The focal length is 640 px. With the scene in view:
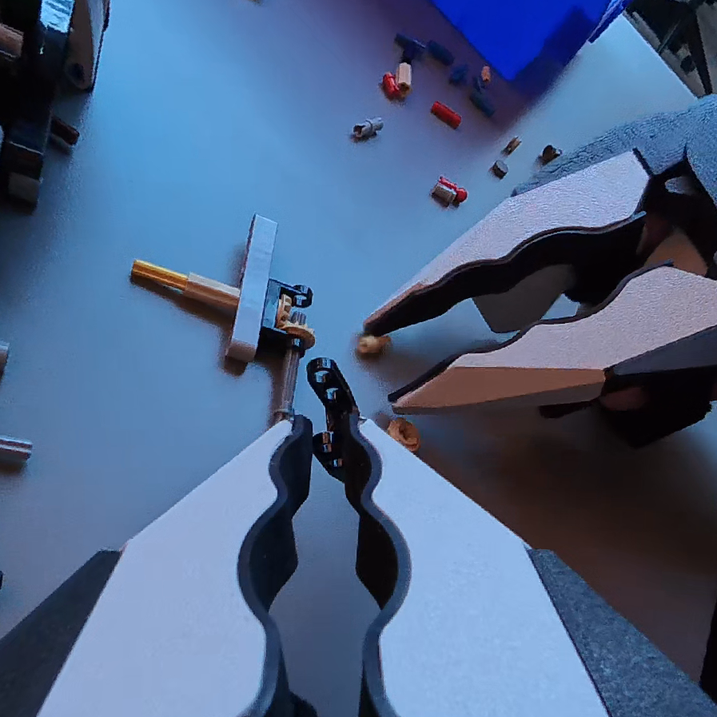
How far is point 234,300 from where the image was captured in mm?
202

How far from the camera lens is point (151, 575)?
3.36 inches

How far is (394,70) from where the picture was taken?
0.347 metres

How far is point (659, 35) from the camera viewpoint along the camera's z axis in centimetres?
344.7

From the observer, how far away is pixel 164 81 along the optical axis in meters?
0.252

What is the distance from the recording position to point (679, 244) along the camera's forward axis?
23.2 cm

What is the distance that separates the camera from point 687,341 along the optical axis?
0.639 feet

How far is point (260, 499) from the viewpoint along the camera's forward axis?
0.104 metres
